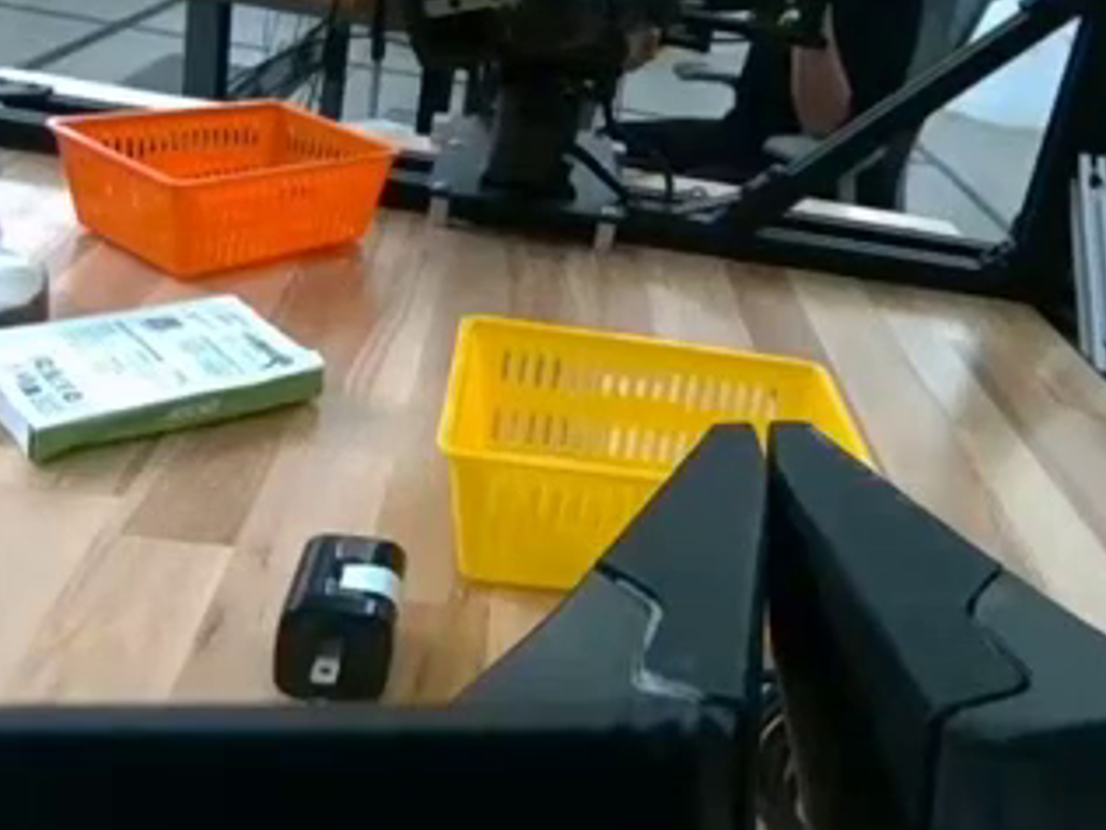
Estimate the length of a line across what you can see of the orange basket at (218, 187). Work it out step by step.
Physical size ≈ 16.5 cm
Edges: (74, 201), (385, 175)
Apparent size = √((385 − 74)² + (201 − 175)²) = 312 px
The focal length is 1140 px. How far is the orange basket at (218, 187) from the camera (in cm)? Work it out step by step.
Distance from the camera = focal length × physical size ÷ apparent size = 1140 × 16.5 ÷ 312 = 60.3 cm
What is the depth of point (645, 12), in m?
0.580
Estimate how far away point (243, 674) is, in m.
0.338
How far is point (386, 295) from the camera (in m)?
0.620
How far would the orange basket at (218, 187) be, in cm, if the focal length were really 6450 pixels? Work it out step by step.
Distance from the camera = focal length × physical size ÷ apparent size = 6450 × 16.5 ÷ 312 = 341.1 cm
